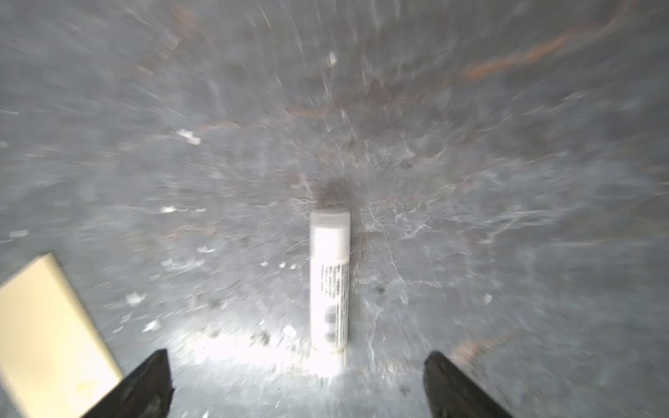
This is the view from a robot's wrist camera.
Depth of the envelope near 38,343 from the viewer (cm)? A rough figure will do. 20 cm
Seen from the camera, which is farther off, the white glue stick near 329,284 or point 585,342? point 585,342
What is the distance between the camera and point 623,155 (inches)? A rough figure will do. 7 in
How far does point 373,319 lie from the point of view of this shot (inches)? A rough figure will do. 8 in
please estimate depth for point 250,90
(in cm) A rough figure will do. 18 cm
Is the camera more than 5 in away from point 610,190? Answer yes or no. yes
